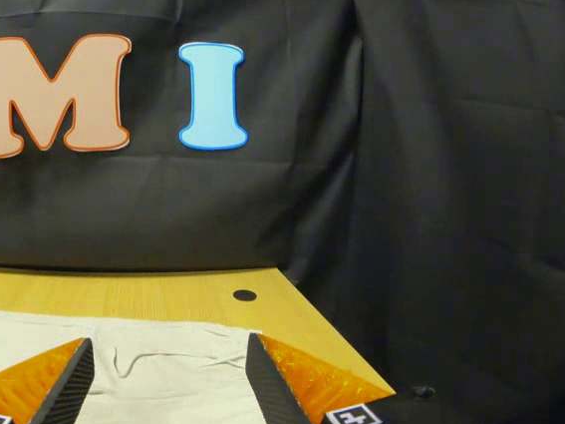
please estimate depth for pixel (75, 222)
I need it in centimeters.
About 59.2 cm.
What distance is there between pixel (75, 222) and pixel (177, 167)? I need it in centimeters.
Roughly 27.8 cm in a straight line.
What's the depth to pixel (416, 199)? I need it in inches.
Close to 33.1 in.
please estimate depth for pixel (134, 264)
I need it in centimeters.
Roughly 69.5 cm.
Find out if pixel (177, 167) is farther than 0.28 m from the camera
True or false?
True.
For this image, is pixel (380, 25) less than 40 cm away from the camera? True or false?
False.
